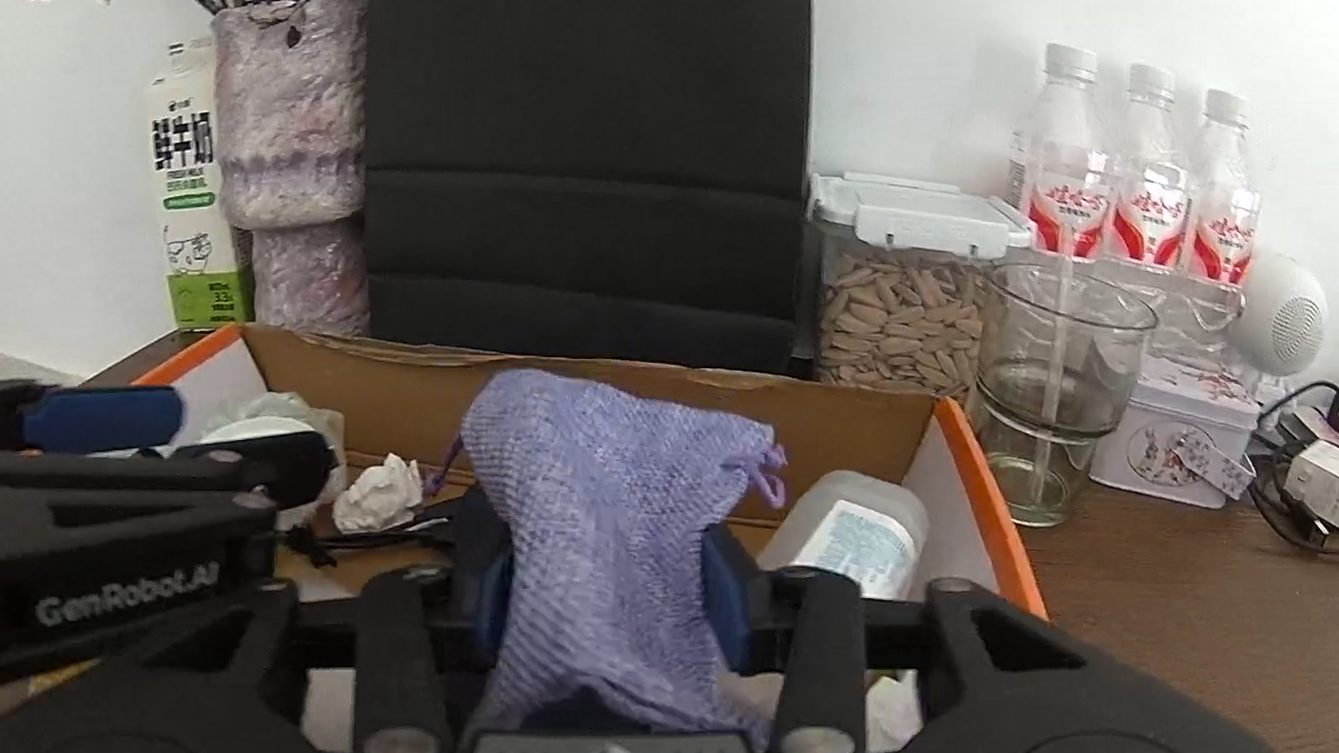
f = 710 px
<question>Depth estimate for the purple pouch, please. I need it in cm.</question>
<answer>13.1 centimeters</answer>
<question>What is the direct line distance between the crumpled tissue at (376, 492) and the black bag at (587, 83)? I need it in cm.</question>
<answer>22.2 centimeters</answer>
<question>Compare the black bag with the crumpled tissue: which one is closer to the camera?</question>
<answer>The crumpled tissue</answer>
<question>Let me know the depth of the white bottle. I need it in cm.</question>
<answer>18.8 centimeters</answer>
